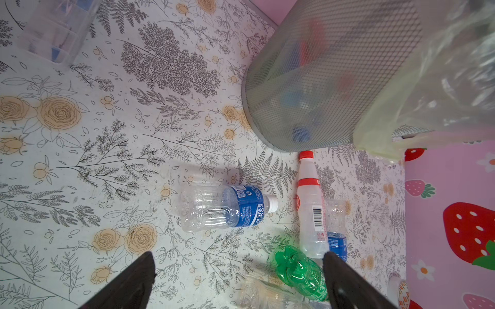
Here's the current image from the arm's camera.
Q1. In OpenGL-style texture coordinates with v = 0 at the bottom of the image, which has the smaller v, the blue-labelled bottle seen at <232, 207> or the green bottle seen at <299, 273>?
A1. the green bottle

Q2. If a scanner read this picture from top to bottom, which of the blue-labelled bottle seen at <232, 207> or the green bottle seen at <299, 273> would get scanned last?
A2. the green bottle

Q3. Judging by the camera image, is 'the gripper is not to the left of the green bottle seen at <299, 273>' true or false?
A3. false

